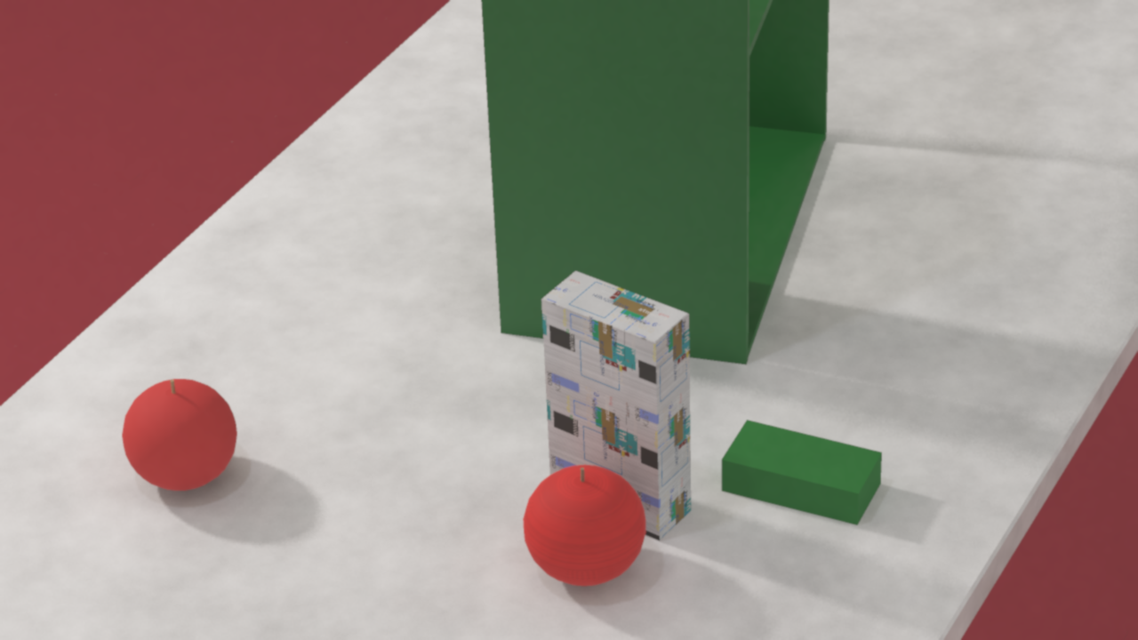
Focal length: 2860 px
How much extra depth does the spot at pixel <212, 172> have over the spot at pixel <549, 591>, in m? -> 1.68
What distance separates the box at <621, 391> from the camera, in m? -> 1.82
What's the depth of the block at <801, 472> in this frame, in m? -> 1.89
